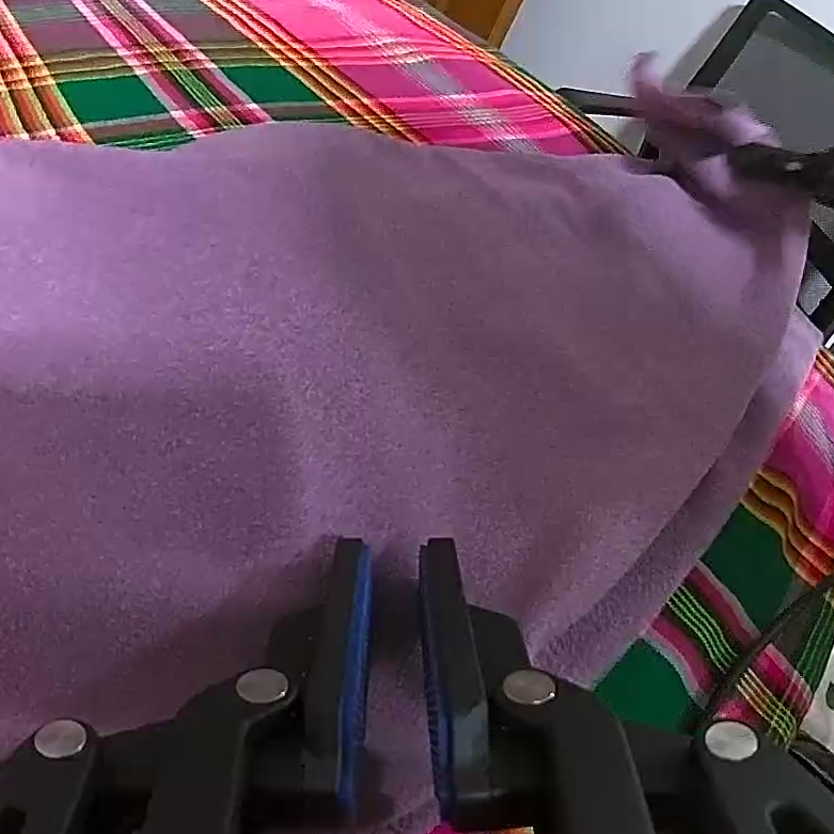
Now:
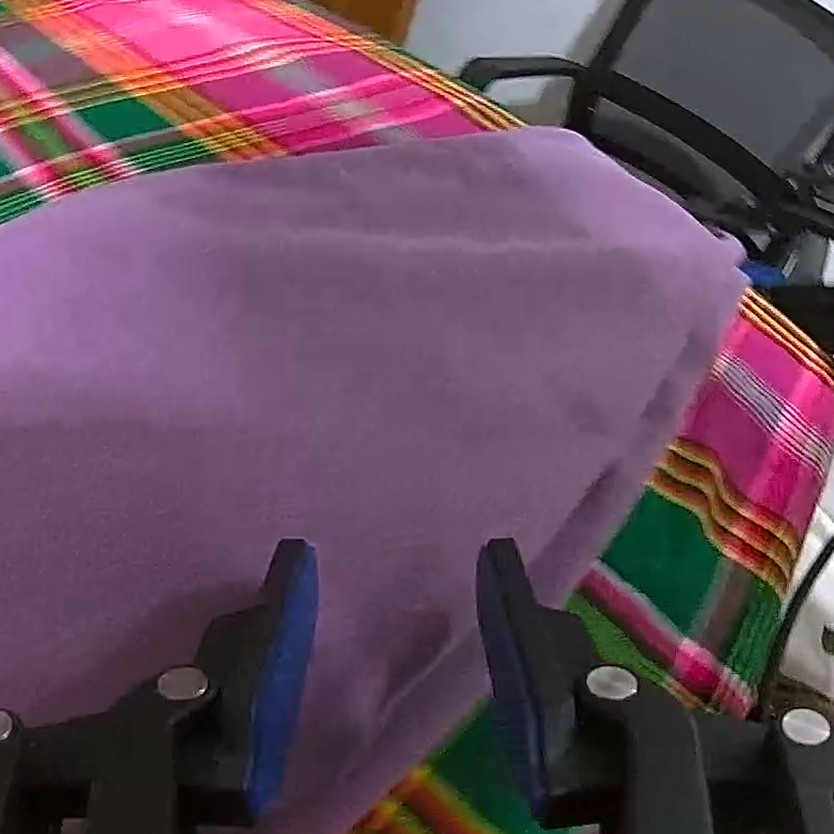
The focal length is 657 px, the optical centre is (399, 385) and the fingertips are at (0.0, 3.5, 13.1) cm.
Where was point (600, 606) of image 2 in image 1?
[704, 602]
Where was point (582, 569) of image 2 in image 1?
[686, 566]
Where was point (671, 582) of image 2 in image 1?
[755, 590]
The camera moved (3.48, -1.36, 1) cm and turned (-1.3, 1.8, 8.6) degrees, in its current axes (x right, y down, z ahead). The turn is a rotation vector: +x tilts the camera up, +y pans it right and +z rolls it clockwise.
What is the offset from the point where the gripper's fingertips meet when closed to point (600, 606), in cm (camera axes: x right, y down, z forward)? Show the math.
In image 1: (704, 602)
Lens distortion: too large to triangulate
Depth: about 15.8 cm
Right of the camera: about 5.2 cm
Down from the camera: about 5.7 cm
From the fingertips = (right, down, depth) - fingertips = (5.2, 5.7, 15.8) - (0.0, 3.5, 13.1) = (5.2, 2.2, 2.7) cm
Between the fingers? no
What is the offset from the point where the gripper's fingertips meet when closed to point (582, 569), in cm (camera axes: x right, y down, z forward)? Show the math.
In image 1: (686, 566)
Lens distortion: too large to triangulate
Depth: about 16.0 cm
Right of the camera: about 4.7 cm
Down from the camera: about 4.7 cm
From the fingertips = (right, down, depth) - fingertips = (4.7, 4.7, 16.0) - (0.0, 3.5, 13.1) = (4.7, 1.2, 2.9) cm
Between the fingers? no
